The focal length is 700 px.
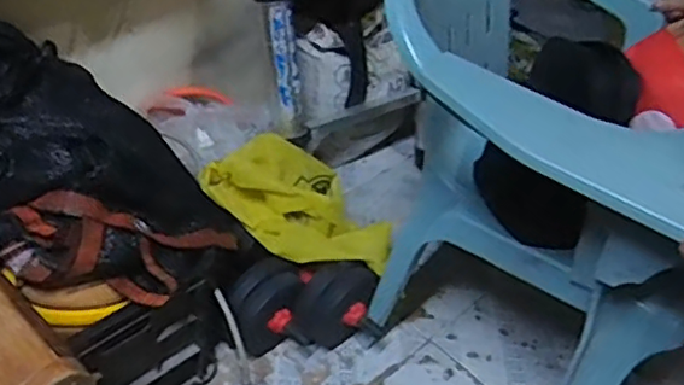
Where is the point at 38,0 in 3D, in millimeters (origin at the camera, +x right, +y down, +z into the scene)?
(-503, -317, 1145)

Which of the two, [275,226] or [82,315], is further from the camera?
[275,226]

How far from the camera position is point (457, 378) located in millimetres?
1299

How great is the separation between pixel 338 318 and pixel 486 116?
23.22 inches

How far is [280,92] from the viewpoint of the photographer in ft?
4.54

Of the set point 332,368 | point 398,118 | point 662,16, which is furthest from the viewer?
point 398,118

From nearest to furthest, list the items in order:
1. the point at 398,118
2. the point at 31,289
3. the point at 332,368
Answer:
1. the point at 31,289
2. the point at 332,368
3. the point at 398,118

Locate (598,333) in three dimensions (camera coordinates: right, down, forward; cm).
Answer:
(33.4, 18.5, 93.6)

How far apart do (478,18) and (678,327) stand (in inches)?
21.15

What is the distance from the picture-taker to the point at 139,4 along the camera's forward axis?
50.53 inches

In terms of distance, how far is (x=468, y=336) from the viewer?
4.511 ft

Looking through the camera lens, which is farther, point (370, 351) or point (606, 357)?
point (370, 351)

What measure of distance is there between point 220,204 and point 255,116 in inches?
9.38

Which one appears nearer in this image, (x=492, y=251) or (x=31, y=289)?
(x=31, y=289)

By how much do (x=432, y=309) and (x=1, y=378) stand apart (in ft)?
3.05

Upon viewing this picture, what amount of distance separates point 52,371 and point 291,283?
2.129 feet

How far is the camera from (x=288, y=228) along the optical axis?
4.128 feet

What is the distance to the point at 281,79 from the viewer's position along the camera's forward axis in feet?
4.50

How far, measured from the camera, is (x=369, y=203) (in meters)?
1.63

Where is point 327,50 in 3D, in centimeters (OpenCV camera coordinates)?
(-3.3, -29.9, 149.3)

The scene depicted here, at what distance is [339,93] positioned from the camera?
154.3 cm

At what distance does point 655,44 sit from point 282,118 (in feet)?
2.23

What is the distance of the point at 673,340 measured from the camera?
3.048ft
